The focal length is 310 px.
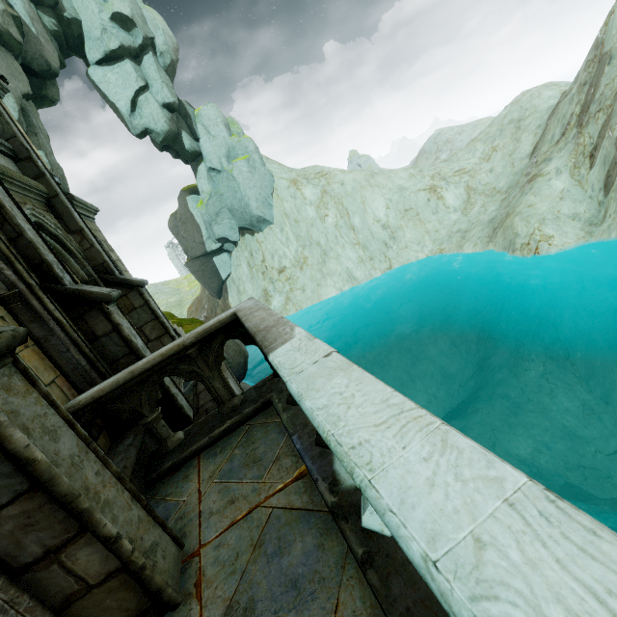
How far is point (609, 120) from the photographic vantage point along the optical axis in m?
14.9

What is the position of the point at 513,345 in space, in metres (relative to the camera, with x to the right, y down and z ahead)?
(11.54, 2.09, 17.38)

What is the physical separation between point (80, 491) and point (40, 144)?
19.1 m

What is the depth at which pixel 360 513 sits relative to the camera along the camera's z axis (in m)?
2.31

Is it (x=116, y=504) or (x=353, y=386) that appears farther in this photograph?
(x=116, y=504)

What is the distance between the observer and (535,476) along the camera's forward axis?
12.7 m

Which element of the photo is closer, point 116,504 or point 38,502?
point 38,502

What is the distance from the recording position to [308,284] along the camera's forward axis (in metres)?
27.6

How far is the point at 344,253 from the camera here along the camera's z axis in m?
27.0

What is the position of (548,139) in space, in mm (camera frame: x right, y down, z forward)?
(14706, -10386, 18938)

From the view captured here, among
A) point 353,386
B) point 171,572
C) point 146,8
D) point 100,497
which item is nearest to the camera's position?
point 353,386

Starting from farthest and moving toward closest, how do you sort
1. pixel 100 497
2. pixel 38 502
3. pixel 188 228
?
pixel 188 228, pixel 100 497, pixel 38 502

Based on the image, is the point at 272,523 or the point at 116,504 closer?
the point at 116,504

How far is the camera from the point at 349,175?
27.9m

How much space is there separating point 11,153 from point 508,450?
19.6 m

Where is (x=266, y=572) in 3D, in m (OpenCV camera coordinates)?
(-0.32, 2.03, 2.38)

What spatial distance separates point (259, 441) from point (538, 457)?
51.0 ft

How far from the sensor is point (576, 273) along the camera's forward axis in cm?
1505

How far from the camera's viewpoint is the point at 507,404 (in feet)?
52.2

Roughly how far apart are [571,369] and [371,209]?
1820 centimetres

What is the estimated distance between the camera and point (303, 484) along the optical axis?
296 cm

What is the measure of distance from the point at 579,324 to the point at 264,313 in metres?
17.4

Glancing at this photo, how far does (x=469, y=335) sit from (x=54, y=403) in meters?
22.3
